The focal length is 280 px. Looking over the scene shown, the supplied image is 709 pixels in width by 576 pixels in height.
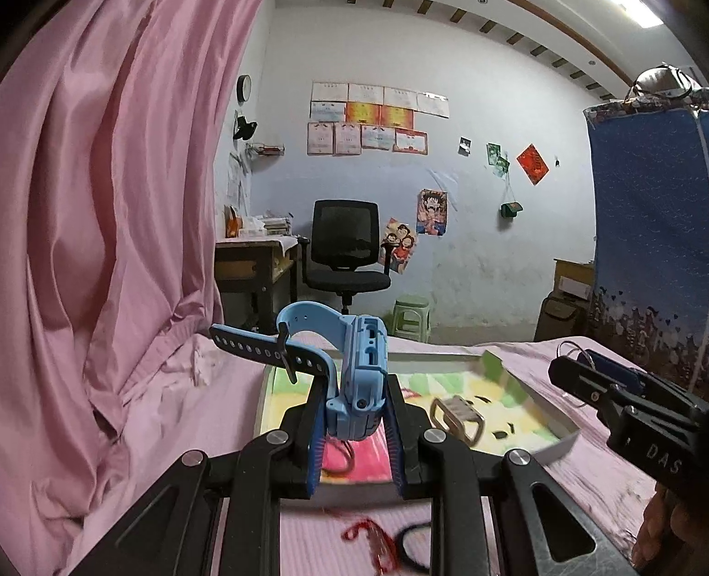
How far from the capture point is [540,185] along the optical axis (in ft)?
7.00

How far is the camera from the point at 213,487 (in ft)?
0.17

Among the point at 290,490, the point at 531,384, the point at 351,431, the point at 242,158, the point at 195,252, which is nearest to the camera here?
the point at 290,490

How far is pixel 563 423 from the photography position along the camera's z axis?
24.1 cm

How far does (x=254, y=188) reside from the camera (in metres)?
1.91

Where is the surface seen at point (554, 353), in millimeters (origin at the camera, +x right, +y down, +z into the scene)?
(462, 140, 520)

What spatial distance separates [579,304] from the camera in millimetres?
1189

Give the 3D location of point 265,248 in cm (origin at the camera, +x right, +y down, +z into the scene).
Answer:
(-29.4, -13.3, 90.3)

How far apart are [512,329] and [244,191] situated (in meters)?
2.50

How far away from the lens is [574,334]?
3.779ft

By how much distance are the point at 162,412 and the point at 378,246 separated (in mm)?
1652

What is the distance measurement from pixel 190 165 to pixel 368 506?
0.90m

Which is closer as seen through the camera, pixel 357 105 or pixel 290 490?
pixel 290 490

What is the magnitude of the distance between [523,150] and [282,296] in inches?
98.70

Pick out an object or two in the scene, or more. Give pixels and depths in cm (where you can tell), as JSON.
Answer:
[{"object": "office chair", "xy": [346, 249], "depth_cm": 186.4}, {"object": "red cord", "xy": [373, 538]}, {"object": "metal watch", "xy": [456, 416], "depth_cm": 22.6}, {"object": "pink curtain", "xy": [107, 221]}, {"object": "shallow tray", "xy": [428, 357], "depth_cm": 42.4}, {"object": "blue wardrobe", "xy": [657, 221]}]

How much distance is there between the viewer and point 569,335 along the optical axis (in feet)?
3.79

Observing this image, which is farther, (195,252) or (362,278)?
(362,278)

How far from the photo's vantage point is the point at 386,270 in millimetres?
1764
